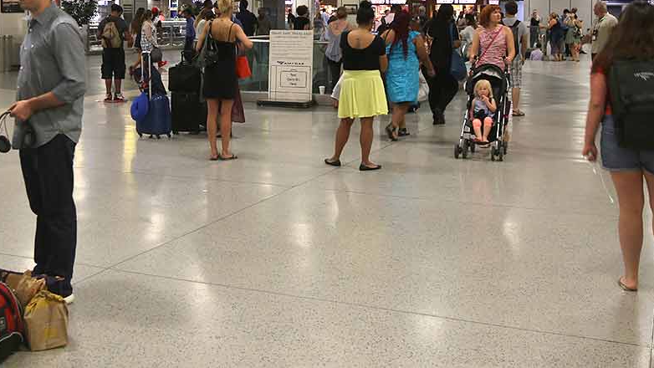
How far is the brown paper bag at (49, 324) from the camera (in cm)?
405.1
